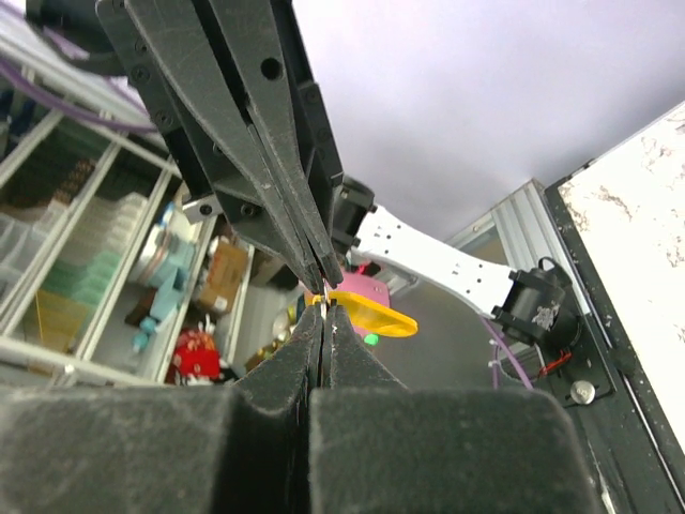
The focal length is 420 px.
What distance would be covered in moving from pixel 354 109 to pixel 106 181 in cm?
222.3

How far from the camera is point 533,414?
0.03 m

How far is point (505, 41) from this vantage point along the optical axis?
568 mm

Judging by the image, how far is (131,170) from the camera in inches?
99.48

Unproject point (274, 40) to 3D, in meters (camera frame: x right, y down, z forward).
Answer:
(-0.026, -0.079, 0.151)

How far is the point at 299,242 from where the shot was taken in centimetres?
14.3

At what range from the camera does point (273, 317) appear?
2938 mm

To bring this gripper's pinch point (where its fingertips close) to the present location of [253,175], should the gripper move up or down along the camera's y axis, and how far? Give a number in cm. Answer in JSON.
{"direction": "up", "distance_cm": 4.9}

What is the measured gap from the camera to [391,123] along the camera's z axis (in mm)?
673

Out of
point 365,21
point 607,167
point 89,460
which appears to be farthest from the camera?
point 607,167

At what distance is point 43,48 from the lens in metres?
0.55

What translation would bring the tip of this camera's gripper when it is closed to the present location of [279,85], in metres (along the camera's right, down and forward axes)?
(-0.018, -0.082, 0.002)

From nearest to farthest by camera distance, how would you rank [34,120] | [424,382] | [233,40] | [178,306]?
[233,40]
[424,382]
[178,306]
[34,120]

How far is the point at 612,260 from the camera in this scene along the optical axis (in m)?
0.57

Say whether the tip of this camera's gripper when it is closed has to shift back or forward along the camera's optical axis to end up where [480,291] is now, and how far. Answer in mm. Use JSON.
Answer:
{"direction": "forward", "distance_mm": 359}

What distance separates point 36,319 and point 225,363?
0.80 meters

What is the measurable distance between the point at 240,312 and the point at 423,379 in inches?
68.93

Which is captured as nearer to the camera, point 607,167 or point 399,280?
point 607,167

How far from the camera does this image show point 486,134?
0.68 m

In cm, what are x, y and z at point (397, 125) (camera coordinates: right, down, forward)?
(8.4, -21.4, 67.4)

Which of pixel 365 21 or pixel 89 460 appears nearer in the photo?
pixel 89 460

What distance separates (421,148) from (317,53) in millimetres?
230

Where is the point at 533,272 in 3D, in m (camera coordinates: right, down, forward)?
(0.230, 0.016, 0.513)

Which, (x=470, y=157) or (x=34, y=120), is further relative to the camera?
(x=34, y=120)

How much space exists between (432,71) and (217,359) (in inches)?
68.50

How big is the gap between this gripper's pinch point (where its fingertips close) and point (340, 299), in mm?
7

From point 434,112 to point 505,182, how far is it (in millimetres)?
204
